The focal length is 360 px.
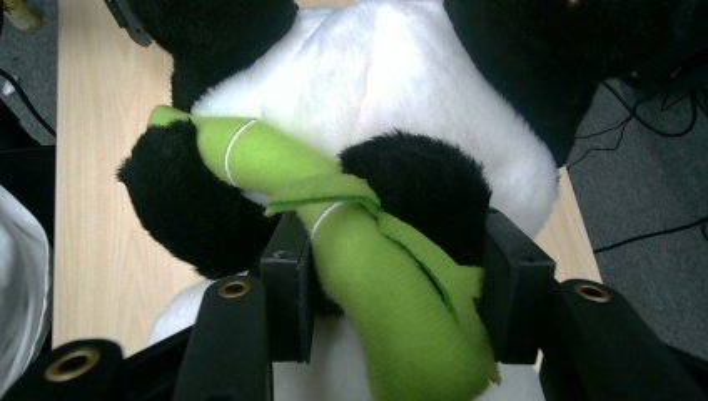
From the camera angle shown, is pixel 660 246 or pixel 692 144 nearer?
pixel 660 246

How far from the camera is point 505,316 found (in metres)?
0.070

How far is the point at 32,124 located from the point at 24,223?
0.736 m

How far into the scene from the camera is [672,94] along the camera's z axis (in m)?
1.390

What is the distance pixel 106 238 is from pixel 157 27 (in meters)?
0.358

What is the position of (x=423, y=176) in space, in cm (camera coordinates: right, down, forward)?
(1.4, -0.5, 7.5)

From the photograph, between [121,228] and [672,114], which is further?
[672,114]

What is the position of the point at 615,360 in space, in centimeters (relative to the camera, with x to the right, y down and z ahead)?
(3.8, 2.3, 5.2)

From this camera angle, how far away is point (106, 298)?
1.157 feet

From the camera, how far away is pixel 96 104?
0.399 m

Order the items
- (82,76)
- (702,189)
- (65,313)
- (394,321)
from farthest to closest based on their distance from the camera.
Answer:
(702,189) → (82,76) → (65,313) → (394,321)

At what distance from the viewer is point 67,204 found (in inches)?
14.48

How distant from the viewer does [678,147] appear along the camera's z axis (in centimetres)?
132.4

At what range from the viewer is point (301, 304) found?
7.0 centimetres

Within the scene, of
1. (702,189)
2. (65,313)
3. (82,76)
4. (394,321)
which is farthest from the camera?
(702,189)

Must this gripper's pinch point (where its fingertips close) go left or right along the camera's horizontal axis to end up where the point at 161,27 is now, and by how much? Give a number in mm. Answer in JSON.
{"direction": "left", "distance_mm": 54}

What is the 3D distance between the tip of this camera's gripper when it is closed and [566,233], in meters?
0.435

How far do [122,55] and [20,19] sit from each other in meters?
0.983

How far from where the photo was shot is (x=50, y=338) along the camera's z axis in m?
0.427

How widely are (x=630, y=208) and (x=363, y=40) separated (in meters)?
1.472

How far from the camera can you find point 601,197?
1212 mm

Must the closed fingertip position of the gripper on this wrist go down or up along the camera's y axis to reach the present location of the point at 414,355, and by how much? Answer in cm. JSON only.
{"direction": "down", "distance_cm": 2.1}

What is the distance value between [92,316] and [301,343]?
1.230 feet

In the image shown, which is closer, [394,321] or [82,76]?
[394,321]

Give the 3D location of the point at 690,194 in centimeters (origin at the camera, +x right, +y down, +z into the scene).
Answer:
(119.1, -2.0, 127.5)

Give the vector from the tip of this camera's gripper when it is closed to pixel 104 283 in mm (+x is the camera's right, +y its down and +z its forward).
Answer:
(-255, 75, 243)

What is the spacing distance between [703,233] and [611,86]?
60.1 centimetres
